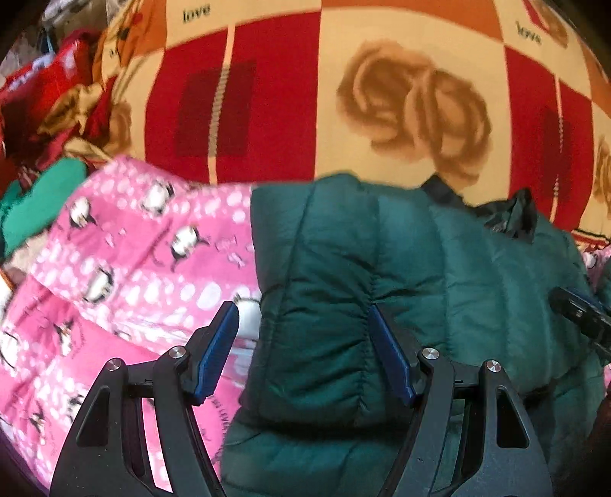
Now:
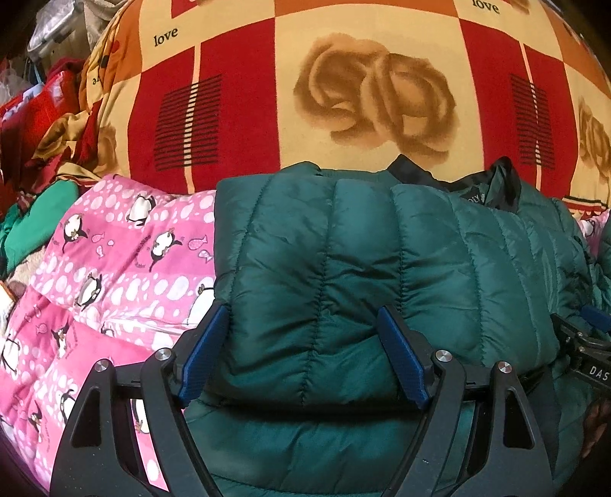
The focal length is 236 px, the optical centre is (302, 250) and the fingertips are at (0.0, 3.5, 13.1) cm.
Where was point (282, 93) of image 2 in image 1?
[323, 93]
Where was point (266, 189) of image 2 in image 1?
[312, 198]
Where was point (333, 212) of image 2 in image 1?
[379, 229]
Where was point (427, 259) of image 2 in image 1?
[466, 281]
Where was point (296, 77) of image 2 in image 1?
[341, 78]
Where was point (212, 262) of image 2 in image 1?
[251, 271]
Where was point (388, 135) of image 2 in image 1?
[426, 152]
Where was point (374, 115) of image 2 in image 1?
[415, 129]
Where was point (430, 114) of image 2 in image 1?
[467, 136]
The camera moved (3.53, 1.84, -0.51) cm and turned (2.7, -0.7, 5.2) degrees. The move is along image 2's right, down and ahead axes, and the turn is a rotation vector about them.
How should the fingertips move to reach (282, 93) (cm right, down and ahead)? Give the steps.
In image 1: (323, 93)
Lens distortion: too large to triangulate
Depth by eye ≈ 24.2 cm
Right of the camera ≈ -2.5 cm
Down from the camera ≈ -19.2 cm
From the fingertips = (right, down, depth) − fingertips = (-2.5, -19.2, 24.2) − (0.0, 3.5, 13.1) = (-2.5, -22.7, 11.1) cm
Between the fingers? no
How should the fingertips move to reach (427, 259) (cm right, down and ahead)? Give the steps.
In image 1: (466, 281)
Lens distortion: too large to triangulate
Depth by eye ≈ 12.5 cm
Right of the camera ≈ 7.3 cm
Down from the camera ≈ 0.5 cm
From the fingertips = (right, down, depth) − fingertips = (7.3, 0.5, 12.5) − (0.0, 3.5, 13.1) = (7.3, -3.0, -0.6) cm
Between the fingers? no
